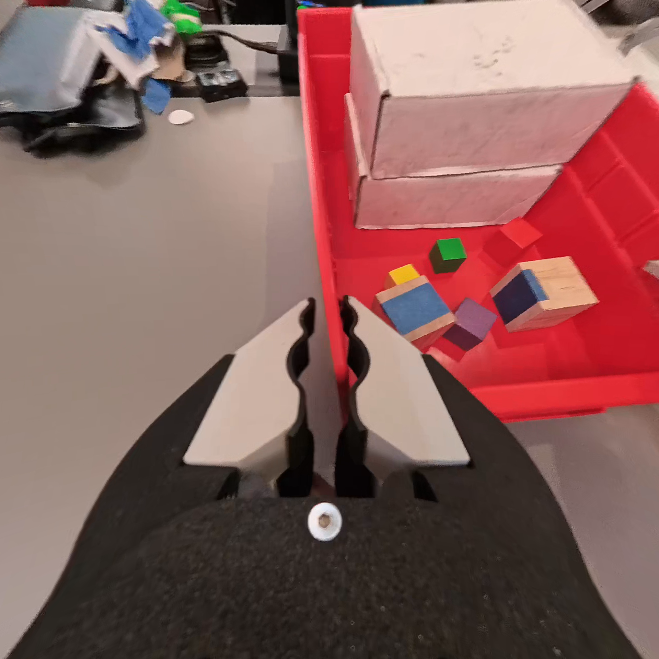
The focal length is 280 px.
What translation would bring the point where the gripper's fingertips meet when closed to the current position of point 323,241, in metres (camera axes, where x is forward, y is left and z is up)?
(-0.025, 0.003, 0.026)

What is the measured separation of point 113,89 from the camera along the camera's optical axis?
31.1 centimetres

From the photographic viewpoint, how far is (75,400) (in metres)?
0.19

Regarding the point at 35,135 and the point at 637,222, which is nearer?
the point at 637,222

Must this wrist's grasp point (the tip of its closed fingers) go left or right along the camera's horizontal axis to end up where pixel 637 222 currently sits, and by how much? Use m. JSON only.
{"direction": "right", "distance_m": 0.193}

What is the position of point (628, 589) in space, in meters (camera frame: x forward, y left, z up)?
(0.155, -0.168, -0.146)

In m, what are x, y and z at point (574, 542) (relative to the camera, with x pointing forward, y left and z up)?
(0.051, -0.045, -0.039)

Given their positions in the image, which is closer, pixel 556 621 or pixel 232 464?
pixel 556 621

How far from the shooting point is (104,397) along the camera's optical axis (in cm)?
19.1

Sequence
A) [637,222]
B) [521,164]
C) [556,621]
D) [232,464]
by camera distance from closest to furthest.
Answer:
[556,621], [232,464], [637,222], [521,164]

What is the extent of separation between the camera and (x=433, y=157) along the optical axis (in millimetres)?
192

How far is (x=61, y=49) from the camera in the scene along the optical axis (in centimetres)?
29.0

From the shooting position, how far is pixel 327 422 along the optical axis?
188mm

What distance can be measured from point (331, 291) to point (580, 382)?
0.14 m

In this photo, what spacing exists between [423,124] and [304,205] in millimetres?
126

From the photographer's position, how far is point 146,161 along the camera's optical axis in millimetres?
285

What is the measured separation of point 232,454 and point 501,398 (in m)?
0.14

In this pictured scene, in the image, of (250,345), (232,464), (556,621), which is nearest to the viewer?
(556,621)

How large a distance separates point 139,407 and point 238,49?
0.47m

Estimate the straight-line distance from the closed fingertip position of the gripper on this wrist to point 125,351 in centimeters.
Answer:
16.3

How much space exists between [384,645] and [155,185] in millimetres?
347

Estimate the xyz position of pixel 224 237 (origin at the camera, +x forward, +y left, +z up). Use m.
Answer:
(0.249, 0.095, 0.083)

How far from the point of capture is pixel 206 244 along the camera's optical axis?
0.24 m

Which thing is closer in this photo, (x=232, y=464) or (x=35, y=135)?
(x=232, y=464)

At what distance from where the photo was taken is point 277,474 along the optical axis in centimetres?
7.3

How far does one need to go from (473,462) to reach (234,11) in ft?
7.66

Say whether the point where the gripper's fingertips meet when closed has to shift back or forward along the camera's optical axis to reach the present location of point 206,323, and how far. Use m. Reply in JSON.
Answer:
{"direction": "forward", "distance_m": 0.063}
